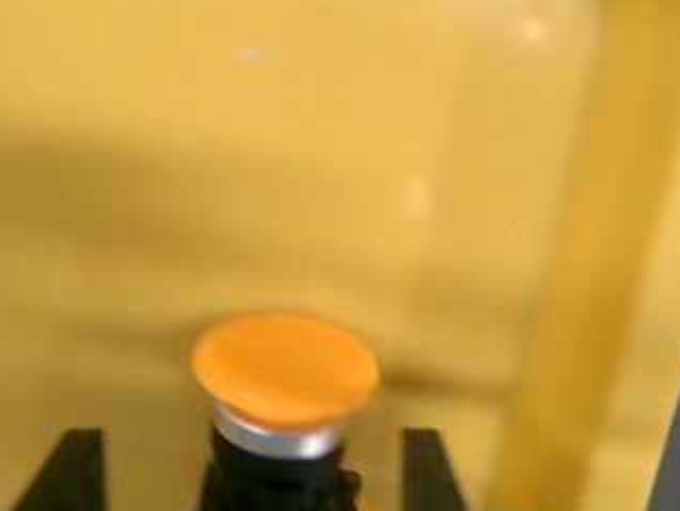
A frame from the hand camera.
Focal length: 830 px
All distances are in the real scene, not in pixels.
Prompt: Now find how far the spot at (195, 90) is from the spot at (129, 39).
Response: Roughly 0.018 m

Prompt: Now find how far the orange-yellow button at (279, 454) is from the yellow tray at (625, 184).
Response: Roughly 0.092 m

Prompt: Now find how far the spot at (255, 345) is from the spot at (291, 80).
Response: Roughly 0.059 m

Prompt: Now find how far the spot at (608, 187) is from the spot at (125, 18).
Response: Roughly 0.112 m

